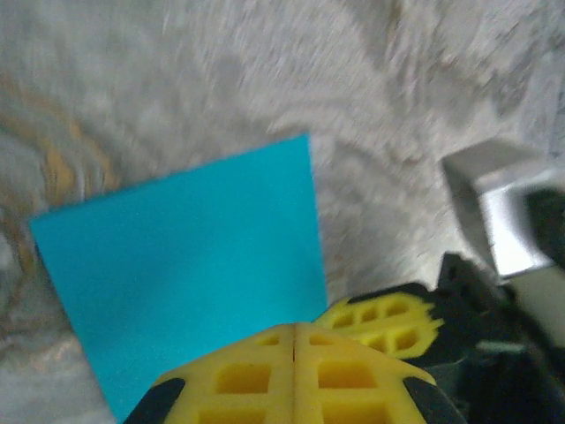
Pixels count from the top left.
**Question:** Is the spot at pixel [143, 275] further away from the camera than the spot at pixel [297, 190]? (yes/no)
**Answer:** no

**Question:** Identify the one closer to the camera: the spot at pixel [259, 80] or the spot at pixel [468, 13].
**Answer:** spot at pixel [259, 80]

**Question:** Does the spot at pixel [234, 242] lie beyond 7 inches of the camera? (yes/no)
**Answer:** no

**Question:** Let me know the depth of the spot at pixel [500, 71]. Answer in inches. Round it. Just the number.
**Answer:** 11

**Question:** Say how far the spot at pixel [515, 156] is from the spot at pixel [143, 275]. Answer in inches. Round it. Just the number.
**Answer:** 5

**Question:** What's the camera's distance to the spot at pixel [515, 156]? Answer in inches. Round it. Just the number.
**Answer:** 5

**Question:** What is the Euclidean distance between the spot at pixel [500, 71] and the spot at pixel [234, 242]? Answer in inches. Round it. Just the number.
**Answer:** 11

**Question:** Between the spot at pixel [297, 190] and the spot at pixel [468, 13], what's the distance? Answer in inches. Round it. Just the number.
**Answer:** 7

